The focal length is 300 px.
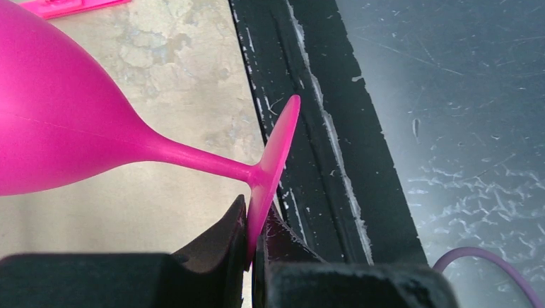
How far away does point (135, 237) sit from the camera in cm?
29.1

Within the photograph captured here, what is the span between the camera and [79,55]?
10.7 cm

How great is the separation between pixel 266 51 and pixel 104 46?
18.6cm

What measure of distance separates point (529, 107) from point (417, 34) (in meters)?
0.127

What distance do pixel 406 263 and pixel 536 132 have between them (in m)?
0.177

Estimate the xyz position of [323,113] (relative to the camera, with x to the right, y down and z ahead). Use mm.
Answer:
(51, -40, 302)

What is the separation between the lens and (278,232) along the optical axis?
0.098 m

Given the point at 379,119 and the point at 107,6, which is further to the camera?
the point at 107,6

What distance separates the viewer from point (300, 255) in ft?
0.273

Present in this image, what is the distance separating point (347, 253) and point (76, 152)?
0.234 m

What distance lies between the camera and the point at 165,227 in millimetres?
292

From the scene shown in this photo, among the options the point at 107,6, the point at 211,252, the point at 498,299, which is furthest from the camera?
the point at 107,6

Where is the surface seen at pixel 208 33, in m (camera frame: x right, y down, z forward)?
(-0.072, -0.135, 0.338)

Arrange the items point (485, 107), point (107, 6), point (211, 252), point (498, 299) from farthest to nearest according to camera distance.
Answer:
point (107, 6) → point (485, 107) → point (498, 299) → point (211, 252)

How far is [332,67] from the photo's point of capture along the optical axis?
0.311m

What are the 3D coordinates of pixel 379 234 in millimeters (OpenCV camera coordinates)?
(96, 72, 272)

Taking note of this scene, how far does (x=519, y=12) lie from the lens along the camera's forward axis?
0.313 m

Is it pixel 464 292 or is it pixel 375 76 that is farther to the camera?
pixel 375 76

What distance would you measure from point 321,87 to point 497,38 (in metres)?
0.189

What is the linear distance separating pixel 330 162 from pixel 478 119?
149mm

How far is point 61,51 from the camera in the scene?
10.1 cm

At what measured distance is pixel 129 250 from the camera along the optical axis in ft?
0.946

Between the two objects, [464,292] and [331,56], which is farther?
[331,56]
